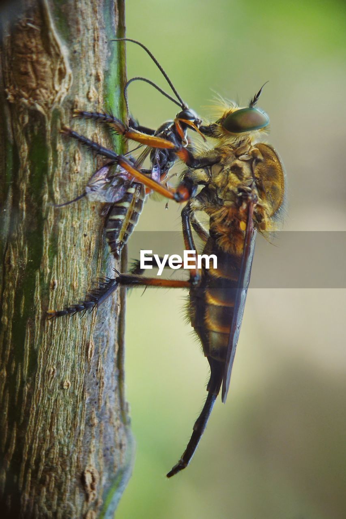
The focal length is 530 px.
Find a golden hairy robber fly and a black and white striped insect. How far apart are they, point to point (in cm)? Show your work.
Golden hairy robber fly: at (227, 234), depth ≈ 4.2 cm
Black and white striped insect: at (118, 175), depth ≈ 3.4 cm
Difference across the image ≈ 0.8 cm
Depth difference = 4.2 − 3.4 = 0.8 cm
Straight-line distance = √(difference across the image² + depth difference²) = √(0.8² + 0.8²) = 1.1 cm
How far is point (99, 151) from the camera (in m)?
0.031
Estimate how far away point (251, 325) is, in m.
0.056
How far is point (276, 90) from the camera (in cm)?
5.6
